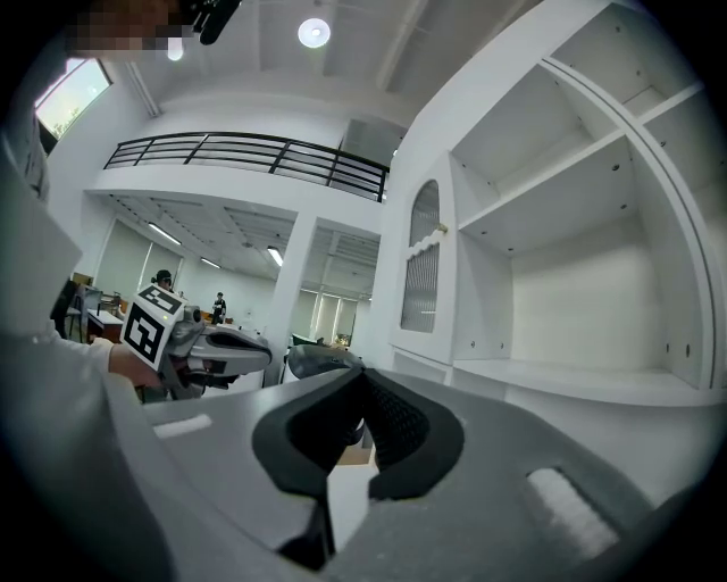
is the point at (384, 326) nearer to camera compared to the point at (278, 157)
yes
Need to know if the point at (295, 264) is further from the camera than the point at (280, 167).
no
how far the point at (280, 167) from the point at (273, 221)
Measure in meters.
Looks like 0.78m.
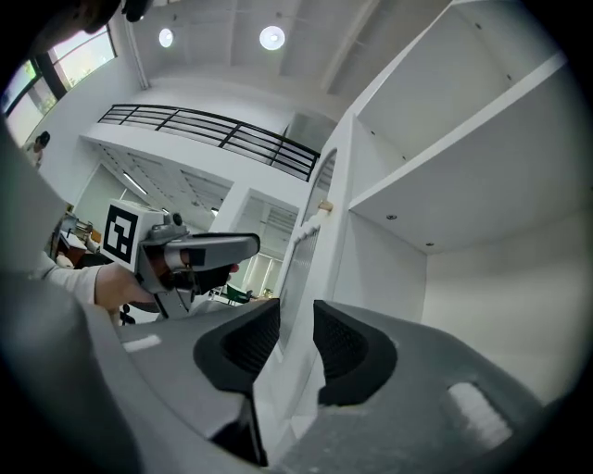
is the point at (324, 117) nearer to camera compared to the point at (192, 297)
no
Need to know if the point at (424, 205) is further from the camera than the point at (204, 121).
no
how far the point at (424, 205) from the point at (324, 117)
Measure in meters.
Looks like 3.68m.
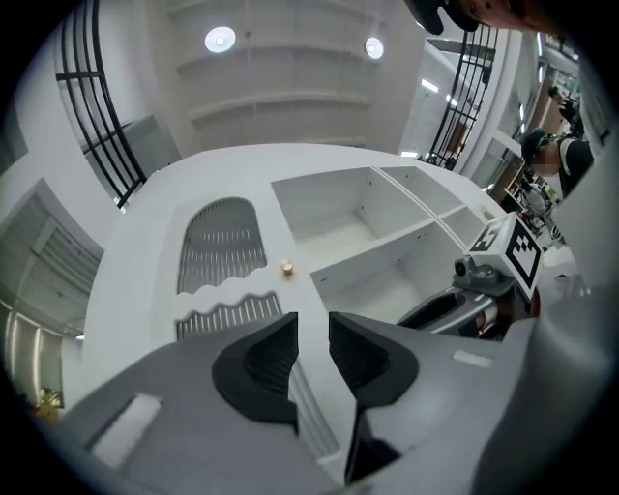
is the point at (238, 198) nearer to camera compared to the point at (334, 320)
no
Need to know if the point at (213, 272) is further from the camera than the point at (344, 162).
no
how far the point at (344, 162) from the point at (321, 292)
Measure in meters.
Looks like 1.08m.
